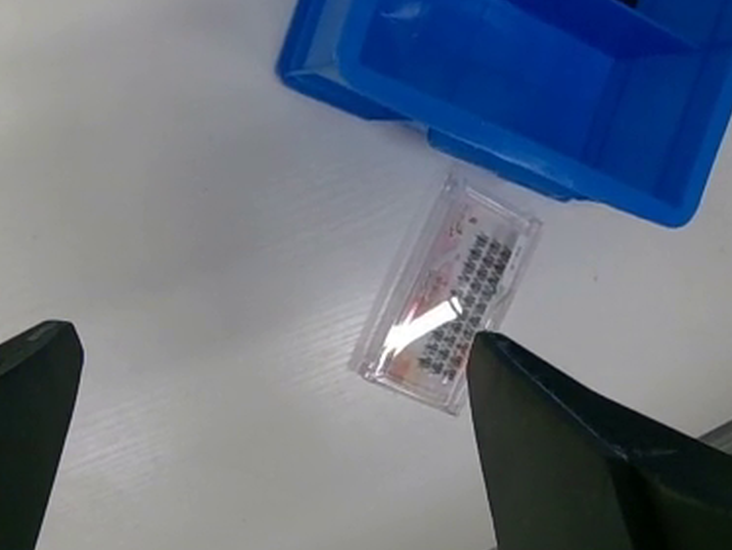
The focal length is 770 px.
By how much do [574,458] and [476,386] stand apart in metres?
0.051

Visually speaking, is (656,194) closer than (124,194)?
No

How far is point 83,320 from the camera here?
33.9 cm

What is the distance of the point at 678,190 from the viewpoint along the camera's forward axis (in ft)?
1.228

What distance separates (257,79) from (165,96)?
44 mm

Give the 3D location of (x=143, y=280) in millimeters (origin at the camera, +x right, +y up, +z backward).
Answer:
(-103, -3, -348)

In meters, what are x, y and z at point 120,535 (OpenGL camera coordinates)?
(-0.119, -0.126, -0.365)

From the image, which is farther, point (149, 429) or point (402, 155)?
point (402, 155)

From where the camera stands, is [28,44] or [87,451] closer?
[28,44]

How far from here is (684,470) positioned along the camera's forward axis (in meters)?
0.083

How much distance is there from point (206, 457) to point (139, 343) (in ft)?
0.225

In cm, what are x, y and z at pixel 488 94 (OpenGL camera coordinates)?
(6.3, 9.4, -40.6)

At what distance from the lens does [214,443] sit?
37.8 cm

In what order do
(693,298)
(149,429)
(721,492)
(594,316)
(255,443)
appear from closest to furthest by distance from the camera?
1. (721,492)
2. (149,429)
3. (255,443)
4. (594,316)
5. (693,298)

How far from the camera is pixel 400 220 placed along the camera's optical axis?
401 mm

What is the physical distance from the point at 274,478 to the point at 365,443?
0.172 feet

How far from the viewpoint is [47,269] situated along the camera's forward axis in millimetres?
329

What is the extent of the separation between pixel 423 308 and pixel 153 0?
20.5 cm

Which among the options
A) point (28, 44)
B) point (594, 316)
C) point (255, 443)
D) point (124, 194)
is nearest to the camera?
point (28, 44)

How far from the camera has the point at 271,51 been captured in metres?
0.356

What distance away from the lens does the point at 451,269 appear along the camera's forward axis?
42.0 centimetres

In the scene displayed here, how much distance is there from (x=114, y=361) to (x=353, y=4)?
191mm

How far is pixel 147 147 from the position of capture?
338mm
